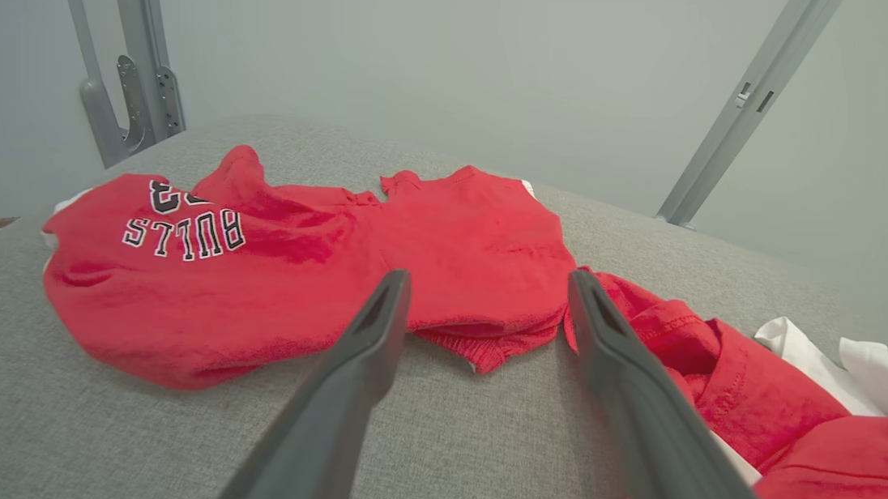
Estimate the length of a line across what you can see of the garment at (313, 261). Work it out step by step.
Real span ≈ 28.0 cm
Opposite edges: (43, 276), (565, 248)
Apparent span = √((565 − 43)² + (276 − 248)²) = 523 px
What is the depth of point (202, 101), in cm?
75.8
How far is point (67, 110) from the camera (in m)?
0.574
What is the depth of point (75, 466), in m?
0.152
